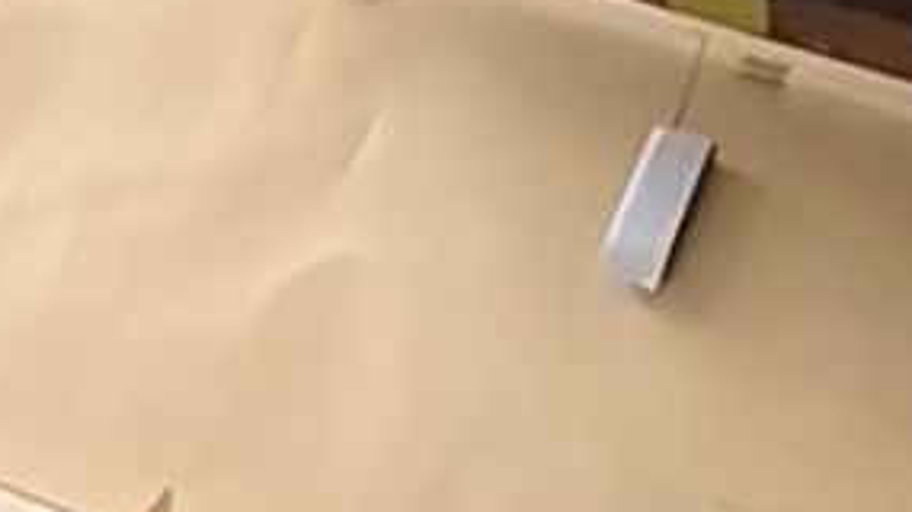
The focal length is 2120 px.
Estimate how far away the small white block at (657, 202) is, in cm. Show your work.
Opposite edges: (686, 129), (622, 288)
Real size ≈ 3.2 cm
Size in pixels = √((686 − 622)² + (288 − 129)²) = 171 px
Distance = focal length × real size ÷ size in pixels = 2120 × 3.2 ÷ 171 = 39.7 cm
